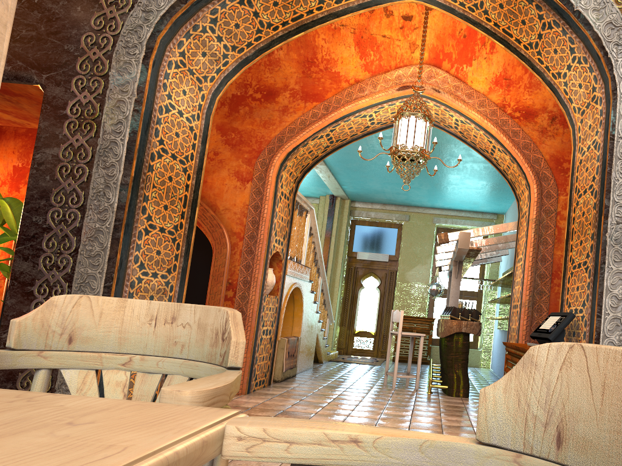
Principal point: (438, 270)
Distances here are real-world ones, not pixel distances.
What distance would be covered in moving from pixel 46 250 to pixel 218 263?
3.19 meters

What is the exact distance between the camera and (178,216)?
15.3 feet

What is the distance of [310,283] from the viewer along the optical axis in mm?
9845

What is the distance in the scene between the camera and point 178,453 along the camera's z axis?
2.12 feet

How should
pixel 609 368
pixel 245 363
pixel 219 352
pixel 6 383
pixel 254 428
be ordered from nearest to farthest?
pixel 609 368 < pixel 254 428 < pixel 219 352 < pixel 6 383 < pixel 245 363

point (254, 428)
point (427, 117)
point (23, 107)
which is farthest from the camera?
point (427, 117)

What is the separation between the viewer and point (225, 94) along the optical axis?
7267 mm

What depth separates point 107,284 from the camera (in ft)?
12.5

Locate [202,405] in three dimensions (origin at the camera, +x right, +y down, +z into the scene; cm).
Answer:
(-46, 27, 104)

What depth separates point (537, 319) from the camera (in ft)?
22.9

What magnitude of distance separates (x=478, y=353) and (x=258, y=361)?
832 cm

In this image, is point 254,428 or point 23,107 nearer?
point 254,428

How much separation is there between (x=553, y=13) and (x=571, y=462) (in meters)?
4.31

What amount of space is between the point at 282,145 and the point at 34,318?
20.2 feet

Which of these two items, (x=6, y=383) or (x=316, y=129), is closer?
(x=6, y=383)

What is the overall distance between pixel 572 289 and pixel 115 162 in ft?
12.4

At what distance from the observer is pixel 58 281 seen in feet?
12.5

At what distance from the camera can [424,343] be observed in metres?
14.1

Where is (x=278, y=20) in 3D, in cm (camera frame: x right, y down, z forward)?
(-151, -234, 484)

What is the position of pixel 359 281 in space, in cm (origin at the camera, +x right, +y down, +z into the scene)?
(-222, 33, 1508)

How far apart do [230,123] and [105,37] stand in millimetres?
3258

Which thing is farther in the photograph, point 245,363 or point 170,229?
point 245,363

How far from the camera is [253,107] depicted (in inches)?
286
